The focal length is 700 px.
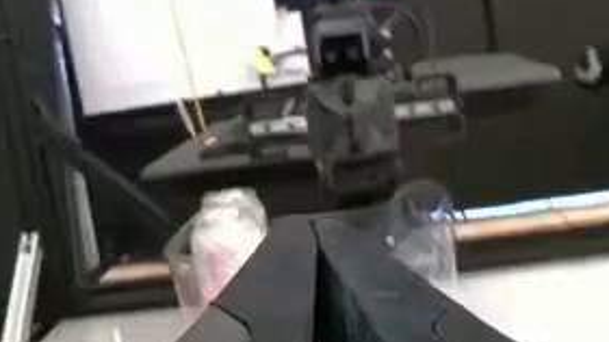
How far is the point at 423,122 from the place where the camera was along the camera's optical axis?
598 mm

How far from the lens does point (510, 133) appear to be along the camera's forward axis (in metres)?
2.875

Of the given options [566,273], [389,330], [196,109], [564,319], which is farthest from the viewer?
[196,109]

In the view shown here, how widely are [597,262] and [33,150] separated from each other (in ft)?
1.958

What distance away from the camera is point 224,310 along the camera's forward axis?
0.246ft

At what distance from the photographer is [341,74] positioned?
60.7cm

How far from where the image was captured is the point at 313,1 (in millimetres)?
1562

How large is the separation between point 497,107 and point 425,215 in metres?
0.565

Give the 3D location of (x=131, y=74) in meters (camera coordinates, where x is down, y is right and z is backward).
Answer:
(-0.437, -0.786, -3.110)

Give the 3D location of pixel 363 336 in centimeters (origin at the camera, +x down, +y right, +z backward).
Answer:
(1.7, 0.6, -7.5)

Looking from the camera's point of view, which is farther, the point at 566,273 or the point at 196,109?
the point at 196,109

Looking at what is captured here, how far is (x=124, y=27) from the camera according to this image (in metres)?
3.074

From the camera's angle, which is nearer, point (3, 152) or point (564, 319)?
point (564, 319)

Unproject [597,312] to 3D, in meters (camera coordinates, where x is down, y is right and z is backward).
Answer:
(0.119, 0.247, -0.626)

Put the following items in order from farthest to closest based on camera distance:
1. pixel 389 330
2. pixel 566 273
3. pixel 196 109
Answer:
pixel 196 109, pixel 566 273, pixel 389 330

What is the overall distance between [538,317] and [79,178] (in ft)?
1.629

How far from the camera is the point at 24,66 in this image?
2.442ft

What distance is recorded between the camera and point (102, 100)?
3170 millimetres

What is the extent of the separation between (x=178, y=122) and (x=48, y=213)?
235.9 centimetres

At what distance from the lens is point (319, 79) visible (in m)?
0.606

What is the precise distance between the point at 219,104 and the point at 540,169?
1.340 m

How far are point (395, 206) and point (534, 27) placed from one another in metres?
2.562

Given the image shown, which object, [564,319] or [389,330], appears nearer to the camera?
[389,330]
